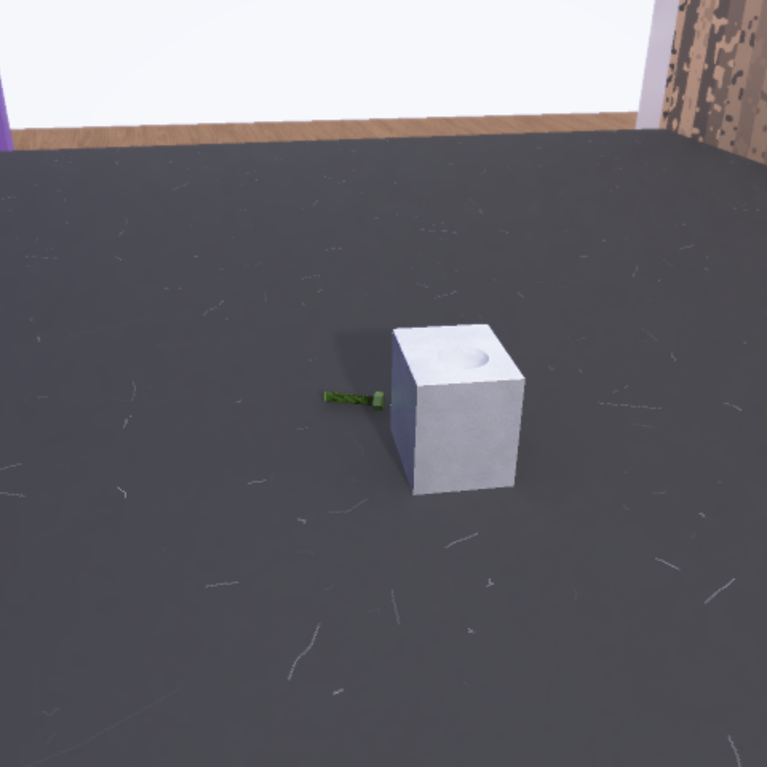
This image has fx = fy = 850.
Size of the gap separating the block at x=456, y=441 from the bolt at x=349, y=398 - 0.018 m
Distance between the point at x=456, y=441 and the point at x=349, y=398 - 0.101 m
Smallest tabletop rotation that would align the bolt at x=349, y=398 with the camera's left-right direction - 9°
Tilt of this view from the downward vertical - 62°
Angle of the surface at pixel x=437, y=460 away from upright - 0°
